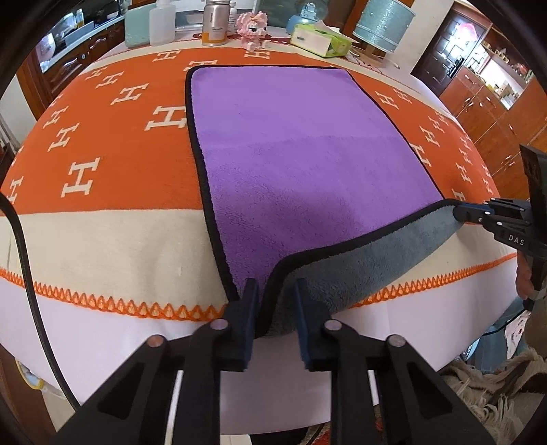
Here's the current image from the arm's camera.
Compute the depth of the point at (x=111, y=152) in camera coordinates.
The depth is 15.7 centimetres.
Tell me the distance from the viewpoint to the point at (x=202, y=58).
Its depth is about 25.6 centimetres.
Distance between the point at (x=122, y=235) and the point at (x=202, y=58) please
Estimated: 32.5 centimetres.
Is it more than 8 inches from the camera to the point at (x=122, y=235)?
No
